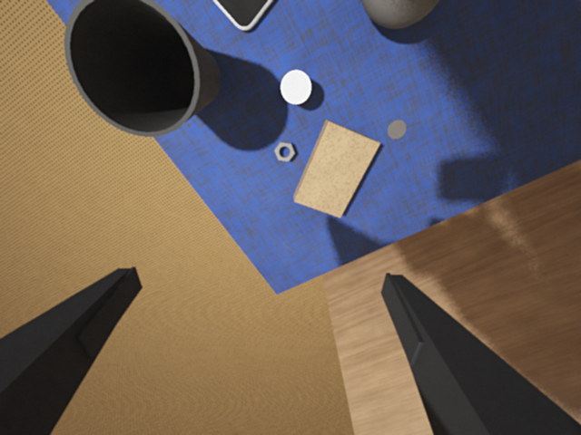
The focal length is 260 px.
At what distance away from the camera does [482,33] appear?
0.804 ft

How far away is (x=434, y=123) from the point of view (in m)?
0.281

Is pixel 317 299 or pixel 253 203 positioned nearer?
pixel 253 203

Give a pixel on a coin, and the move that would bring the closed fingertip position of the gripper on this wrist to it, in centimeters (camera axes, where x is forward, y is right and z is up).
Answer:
[397,129], offset (18.0, 12.7, 12.0)

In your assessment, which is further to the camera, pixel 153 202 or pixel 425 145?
pixel 153 202

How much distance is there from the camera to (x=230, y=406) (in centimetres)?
214.1

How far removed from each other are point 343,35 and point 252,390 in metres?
2.391

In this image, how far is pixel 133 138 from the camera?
116.0 centimetres

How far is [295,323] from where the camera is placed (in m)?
1.721

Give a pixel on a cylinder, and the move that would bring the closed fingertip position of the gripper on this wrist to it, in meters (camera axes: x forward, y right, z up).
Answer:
[296,87], offset (0.132, 0.016, 0.141)

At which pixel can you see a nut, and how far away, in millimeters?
(280, 155), 282 millimeters

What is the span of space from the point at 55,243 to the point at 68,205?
0.270 metres

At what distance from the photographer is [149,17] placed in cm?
16.9

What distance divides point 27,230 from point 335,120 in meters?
1.794

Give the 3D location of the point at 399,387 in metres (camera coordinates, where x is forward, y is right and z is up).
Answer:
(0.462, 0.195, -0.303)

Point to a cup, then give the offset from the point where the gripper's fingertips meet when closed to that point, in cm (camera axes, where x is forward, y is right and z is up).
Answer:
(138, 65), offset (10.7, -11.1, 14.6)

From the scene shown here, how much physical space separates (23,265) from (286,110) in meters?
1.949

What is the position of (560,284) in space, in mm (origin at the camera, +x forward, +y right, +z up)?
(465, 483, -119)

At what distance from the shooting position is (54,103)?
108.9 centimetres

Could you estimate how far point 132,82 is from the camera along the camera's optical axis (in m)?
0.202

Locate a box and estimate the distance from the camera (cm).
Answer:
[335,169], 28.1 cm

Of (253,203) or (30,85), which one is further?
(30,85)
